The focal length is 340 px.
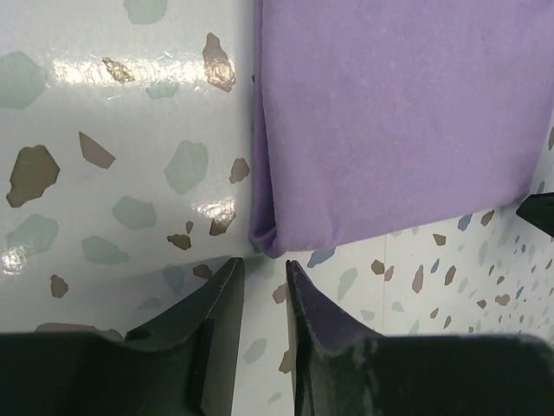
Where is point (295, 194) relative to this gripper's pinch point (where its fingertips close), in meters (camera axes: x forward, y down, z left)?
(0.001, -0.032, -0.014)

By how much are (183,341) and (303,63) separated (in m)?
0.126

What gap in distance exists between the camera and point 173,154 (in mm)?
127

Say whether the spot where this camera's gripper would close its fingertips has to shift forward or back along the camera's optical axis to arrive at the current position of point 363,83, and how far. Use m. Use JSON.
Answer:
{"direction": "forward", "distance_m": 0.020}

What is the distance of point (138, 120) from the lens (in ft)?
0.388

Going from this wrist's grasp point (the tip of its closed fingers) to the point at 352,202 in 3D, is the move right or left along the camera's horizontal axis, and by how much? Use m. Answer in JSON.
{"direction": "right", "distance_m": 0.044}

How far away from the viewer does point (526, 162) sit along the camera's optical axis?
0.262 m

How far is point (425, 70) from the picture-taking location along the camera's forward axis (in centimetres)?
18.7

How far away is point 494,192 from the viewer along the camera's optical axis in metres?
0.248

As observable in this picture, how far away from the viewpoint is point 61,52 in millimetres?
103

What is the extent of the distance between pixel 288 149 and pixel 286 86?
1.07 inches

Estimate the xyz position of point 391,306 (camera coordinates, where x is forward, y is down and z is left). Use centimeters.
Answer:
(22.2, 6.3, -7.2)

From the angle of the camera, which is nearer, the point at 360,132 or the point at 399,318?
the point at 360,132

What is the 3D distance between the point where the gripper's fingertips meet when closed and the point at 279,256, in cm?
1.7

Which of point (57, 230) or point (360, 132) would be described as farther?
point (360, 132)

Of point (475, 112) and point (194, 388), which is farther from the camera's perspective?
point (475, 112)

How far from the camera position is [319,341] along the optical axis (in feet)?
0.211

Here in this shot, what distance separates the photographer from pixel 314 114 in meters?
0.155

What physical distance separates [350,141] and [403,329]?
0.146 meters

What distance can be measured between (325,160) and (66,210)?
107 millimetres

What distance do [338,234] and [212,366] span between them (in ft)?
0.338

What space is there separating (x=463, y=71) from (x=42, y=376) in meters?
0.234

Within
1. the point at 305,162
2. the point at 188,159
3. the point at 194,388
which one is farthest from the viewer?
the point at 305,162

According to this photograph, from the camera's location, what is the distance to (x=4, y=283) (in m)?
0.108

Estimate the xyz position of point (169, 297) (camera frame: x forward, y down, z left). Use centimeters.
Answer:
(13.9, 3.6, 4.7)

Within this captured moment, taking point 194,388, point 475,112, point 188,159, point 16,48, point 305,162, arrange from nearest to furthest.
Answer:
1. point 194,388
2. point 16,48
3. point 188,159
4. point 305,162
5. point 475,112

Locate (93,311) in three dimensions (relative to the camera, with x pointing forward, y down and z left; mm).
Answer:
(124, 37, 70)
